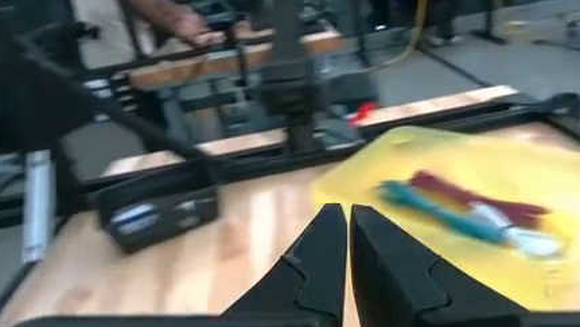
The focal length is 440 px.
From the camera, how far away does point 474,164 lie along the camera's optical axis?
0.520m

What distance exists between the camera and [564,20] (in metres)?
4.134

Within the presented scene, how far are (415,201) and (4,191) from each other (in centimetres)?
329.3

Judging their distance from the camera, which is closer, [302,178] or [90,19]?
[302,178]

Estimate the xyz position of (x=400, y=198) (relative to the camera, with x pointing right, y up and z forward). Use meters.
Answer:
(0.132, -0.041, 0.521)

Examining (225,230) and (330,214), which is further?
(225,230)

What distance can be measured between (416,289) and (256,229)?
1.600ft

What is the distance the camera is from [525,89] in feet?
9.655

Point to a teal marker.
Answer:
(443, 211)

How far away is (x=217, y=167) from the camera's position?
66.6 cm

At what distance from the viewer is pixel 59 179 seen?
65.3 cm

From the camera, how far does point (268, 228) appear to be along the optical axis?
1.782 feet

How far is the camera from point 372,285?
0.084 metres

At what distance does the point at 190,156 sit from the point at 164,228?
13.4 cm

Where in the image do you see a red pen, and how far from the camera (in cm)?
(477, 198), 48.1 cm

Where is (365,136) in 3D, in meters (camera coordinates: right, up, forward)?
(0.120, 0.043, 0.690)

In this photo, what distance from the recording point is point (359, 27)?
4.302 metres

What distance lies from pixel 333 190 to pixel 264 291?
43.2 cm

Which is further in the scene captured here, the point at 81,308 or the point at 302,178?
the point at 302,178
